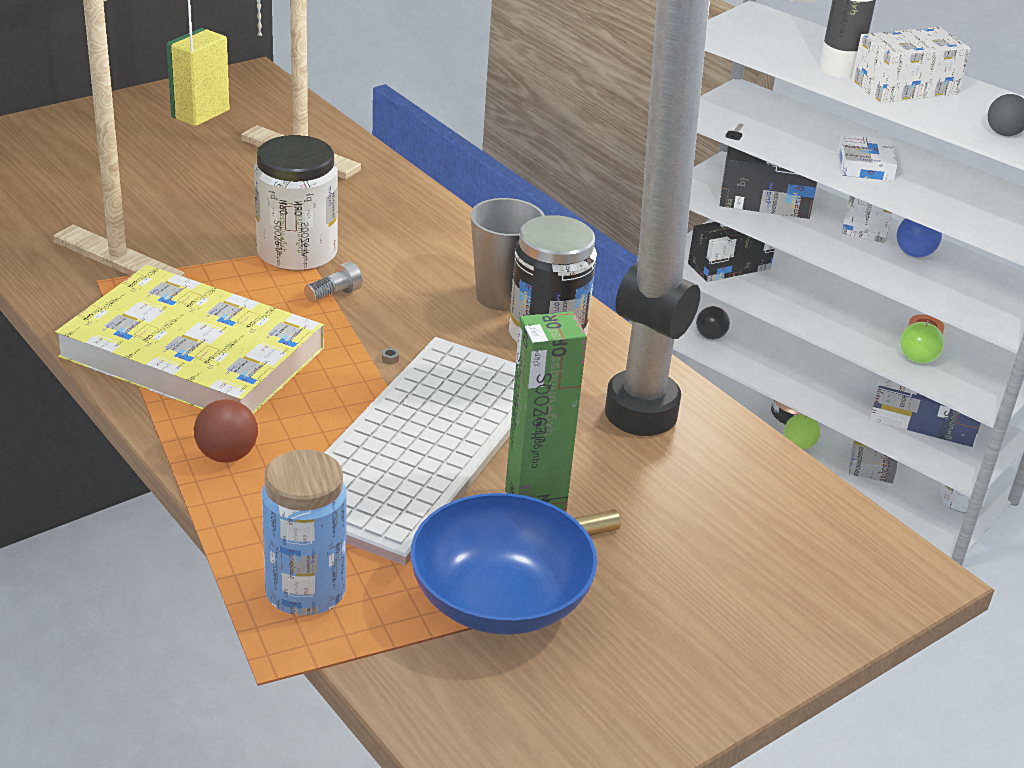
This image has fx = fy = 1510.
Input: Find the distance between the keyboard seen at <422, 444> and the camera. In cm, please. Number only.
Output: 138
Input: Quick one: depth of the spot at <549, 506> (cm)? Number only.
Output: 127
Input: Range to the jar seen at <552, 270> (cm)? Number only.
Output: 148
